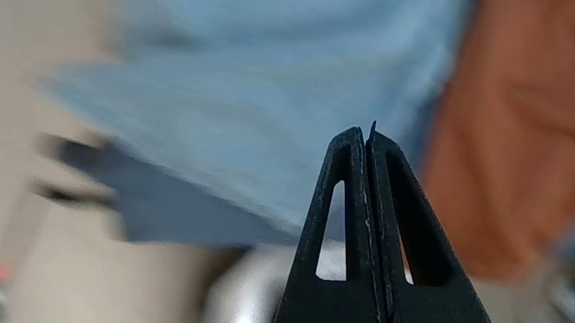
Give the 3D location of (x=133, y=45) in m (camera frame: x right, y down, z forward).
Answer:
(-0.117, -0.089, 0.359)

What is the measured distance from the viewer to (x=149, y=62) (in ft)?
1.121

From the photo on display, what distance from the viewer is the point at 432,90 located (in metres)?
0.413

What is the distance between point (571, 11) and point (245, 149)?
34.2cm

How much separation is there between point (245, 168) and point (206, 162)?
0.033 metres

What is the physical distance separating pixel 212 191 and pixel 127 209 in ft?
0.285

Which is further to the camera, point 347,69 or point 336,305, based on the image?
point 347,69

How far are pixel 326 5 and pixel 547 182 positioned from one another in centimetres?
29.9

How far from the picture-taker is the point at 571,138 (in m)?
0.448

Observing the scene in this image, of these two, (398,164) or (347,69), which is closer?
(398,164)

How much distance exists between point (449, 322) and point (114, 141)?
382 millimetres

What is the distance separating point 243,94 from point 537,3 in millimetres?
288

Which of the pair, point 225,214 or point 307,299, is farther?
point 225,214

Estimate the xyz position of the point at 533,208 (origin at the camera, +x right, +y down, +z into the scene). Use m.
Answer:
(0.265, 0.051, 0.469)

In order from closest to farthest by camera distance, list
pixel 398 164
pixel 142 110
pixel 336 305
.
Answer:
1. pixel 336 305
2. pixel 398 164
3. pixel 142 110

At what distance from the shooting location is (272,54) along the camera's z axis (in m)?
0.351

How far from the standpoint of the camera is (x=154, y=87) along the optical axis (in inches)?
13.49

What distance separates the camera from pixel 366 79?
40.1 centimetres

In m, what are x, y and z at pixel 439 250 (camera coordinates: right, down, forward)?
(0.030, 0.017, 0.087)

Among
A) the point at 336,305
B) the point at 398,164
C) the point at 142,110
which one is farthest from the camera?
the point at 142,110

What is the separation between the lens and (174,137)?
0.361 meters

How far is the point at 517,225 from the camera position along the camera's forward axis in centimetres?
47.2

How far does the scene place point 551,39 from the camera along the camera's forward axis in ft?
1.406
